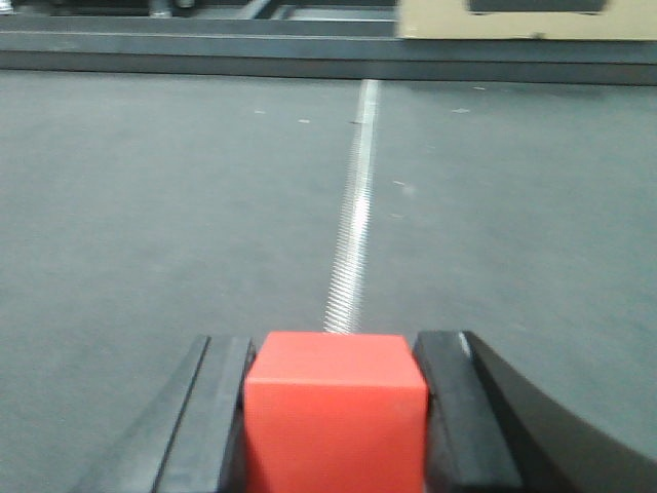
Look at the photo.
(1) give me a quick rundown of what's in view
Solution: A red block sits between two dark gripper jaws over a grey-green belt-like surface with a pale zigzag seam, with a dark rail and part of a beige object at the far edge.
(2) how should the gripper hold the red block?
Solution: Keep the jaws square on its two opposite sides and squeeze just enough that it doesn't slip.
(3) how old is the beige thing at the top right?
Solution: Can't tell from a photo.
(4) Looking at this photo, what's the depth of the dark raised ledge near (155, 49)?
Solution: roughly 104.9 centimeters
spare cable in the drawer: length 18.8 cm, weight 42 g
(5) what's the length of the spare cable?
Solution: The spare cable is 18.8 cm long.
